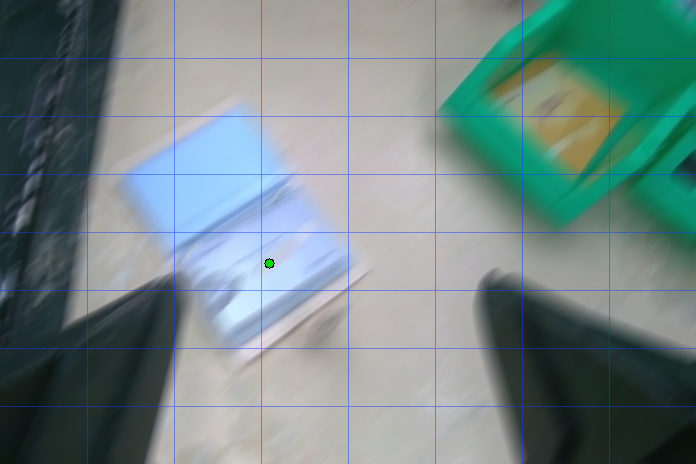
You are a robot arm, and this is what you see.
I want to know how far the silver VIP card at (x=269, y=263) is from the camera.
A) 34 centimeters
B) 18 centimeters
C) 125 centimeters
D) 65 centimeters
A
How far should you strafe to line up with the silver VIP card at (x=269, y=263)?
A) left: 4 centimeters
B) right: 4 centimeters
A
